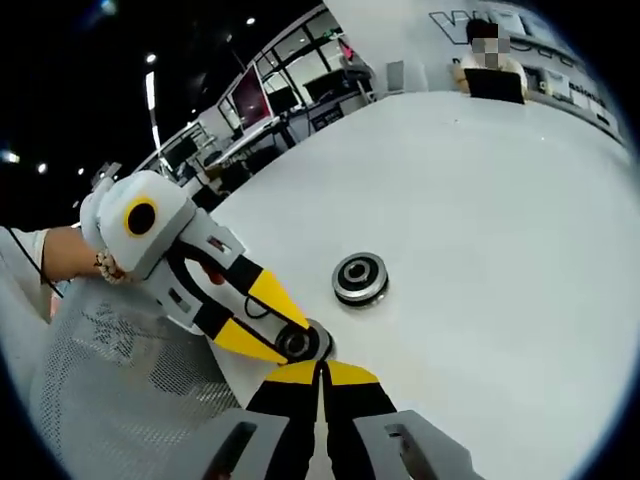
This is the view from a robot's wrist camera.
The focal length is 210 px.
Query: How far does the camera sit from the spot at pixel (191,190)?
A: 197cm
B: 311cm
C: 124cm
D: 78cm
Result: B
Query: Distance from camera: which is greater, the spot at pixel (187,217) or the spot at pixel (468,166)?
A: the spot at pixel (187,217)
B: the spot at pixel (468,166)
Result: B
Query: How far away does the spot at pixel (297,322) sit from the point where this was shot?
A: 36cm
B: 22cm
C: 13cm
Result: C
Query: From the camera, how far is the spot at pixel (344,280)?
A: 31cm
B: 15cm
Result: B
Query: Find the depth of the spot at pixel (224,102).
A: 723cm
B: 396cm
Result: B
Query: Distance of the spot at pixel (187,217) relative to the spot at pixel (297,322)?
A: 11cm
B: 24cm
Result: A
